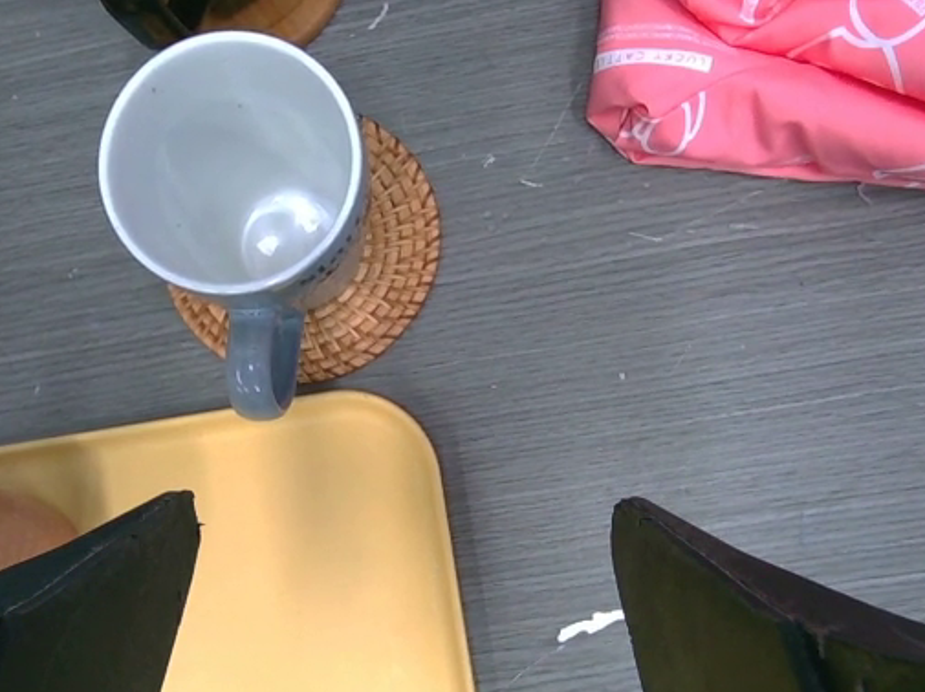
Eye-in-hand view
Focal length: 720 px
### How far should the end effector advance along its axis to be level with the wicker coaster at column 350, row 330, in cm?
11.8cm more.

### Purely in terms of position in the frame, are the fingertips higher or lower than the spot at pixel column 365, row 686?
The fingertips are higher in the frame.

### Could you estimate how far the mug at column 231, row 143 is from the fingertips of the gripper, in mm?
Roughly 144mm.

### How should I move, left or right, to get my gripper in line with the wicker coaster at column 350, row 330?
Left!

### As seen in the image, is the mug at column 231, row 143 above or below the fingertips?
In the image, the mug at column 231, row 143 is above the fingertips.

